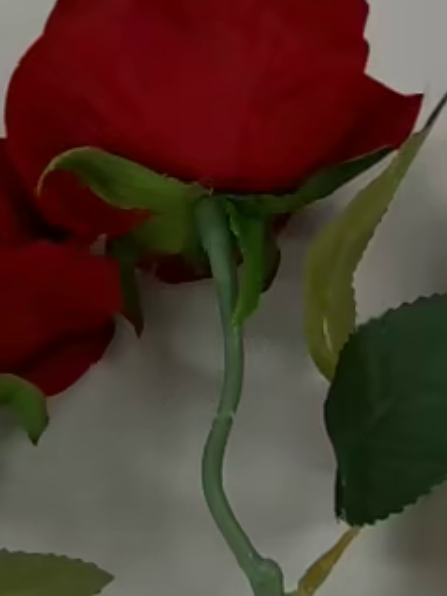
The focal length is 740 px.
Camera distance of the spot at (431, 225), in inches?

7.9 in.

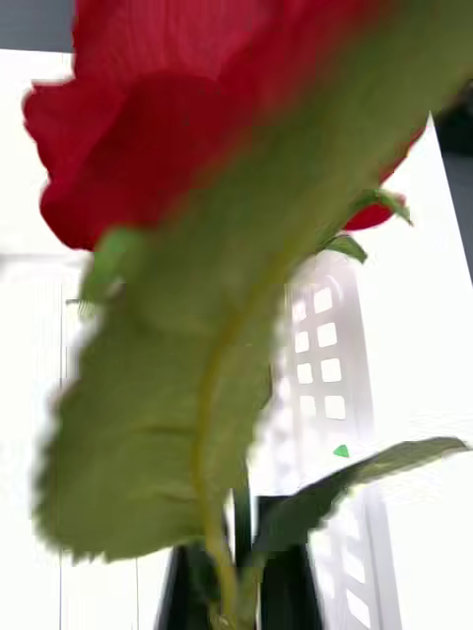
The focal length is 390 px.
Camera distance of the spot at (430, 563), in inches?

12.9 in.

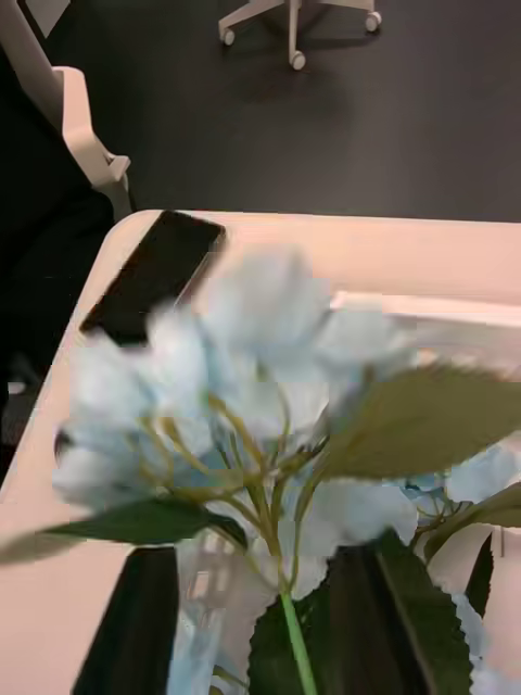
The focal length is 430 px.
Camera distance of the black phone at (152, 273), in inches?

17.0 in.

